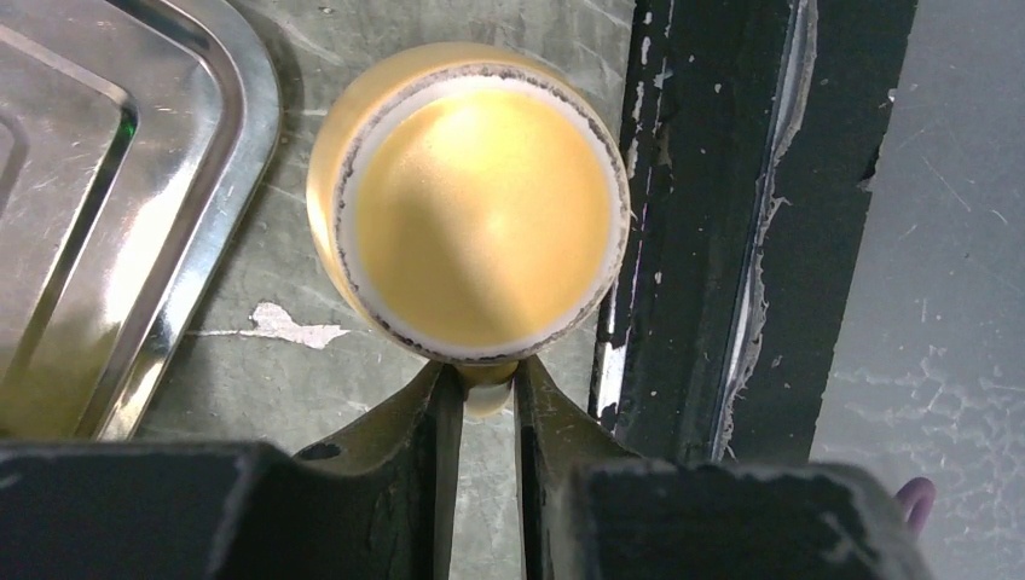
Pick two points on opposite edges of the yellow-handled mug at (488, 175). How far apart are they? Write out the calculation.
Real size ≈ 5.8 cm
Edges: (368, 319), (566, 84)
Size in pixels = √((566 - 368)² + (319 - 84)²) = 307 px
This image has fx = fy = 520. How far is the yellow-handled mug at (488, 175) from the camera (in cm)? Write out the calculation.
Distance = focal length × real size / size in pixels = 520 × 5.8 / 307 = 9.8 cm
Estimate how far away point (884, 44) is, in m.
0.209
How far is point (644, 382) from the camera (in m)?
0.234
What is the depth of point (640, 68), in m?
0.196
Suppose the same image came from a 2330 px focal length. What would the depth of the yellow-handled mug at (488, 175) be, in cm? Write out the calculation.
Distance = focal length × real size / size in pixels = 2330 × 5.8 / 307 = 44.0 cm
